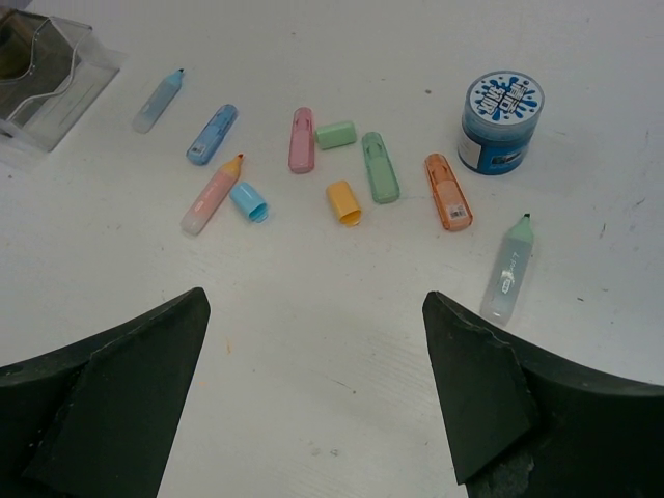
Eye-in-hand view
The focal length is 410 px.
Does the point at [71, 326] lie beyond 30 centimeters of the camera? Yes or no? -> Yes
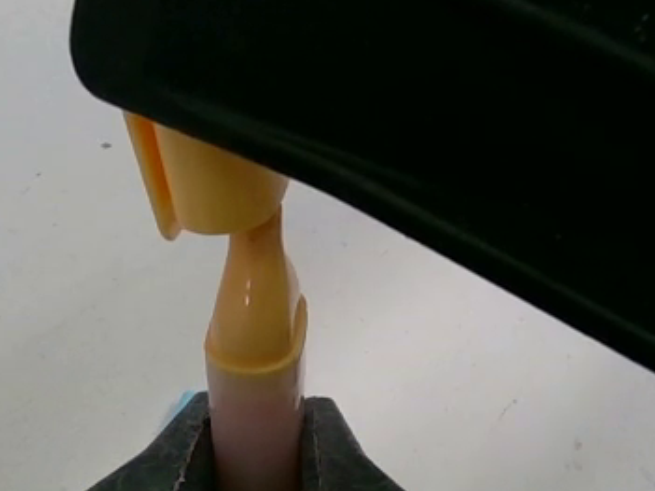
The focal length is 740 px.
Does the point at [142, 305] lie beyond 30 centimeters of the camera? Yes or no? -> Yes
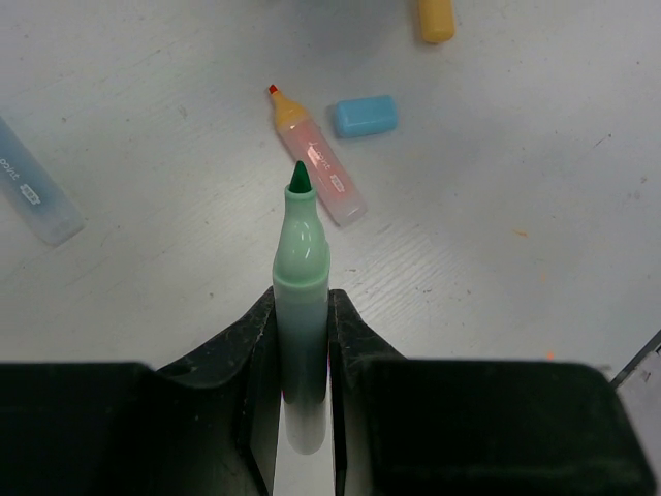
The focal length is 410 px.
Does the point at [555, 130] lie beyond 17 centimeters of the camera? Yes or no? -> Yes
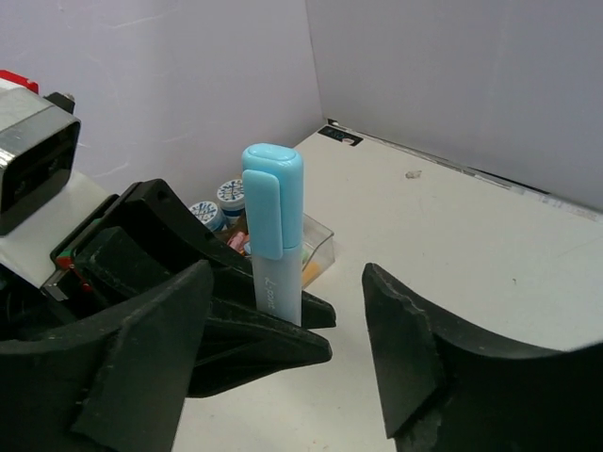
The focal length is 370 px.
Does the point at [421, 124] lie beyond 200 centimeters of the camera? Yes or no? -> No
